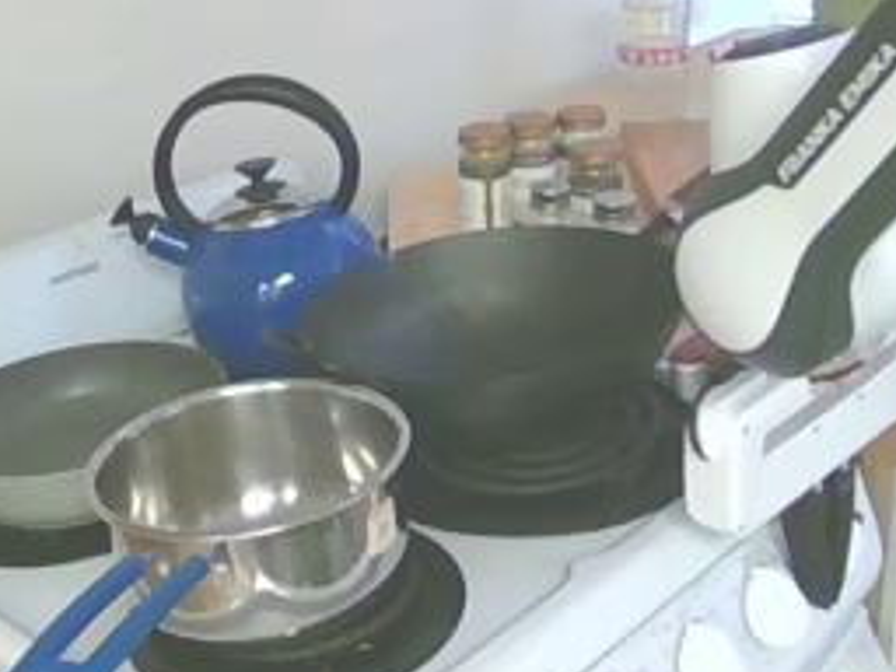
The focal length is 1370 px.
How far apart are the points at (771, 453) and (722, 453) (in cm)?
3.9
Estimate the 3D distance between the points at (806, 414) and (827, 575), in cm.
11.6
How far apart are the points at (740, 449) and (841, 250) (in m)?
0.19
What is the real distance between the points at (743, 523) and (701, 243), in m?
0.20
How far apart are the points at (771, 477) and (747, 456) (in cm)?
2.9
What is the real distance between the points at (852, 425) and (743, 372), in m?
0.10
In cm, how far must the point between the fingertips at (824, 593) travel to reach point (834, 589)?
1.5
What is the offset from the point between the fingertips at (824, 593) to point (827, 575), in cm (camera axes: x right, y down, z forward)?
-0.5, -1.5, -2.1
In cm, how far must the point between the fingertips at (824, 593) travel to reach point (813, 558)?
3.8
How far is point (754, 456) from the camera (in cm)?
73.6
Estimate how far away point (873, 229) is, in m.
0.56
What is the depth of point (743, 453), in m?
0.73
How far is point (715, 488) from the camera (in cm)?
73.3
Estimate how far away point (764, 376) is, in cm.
74.8
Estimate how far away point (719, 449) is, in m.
0.73
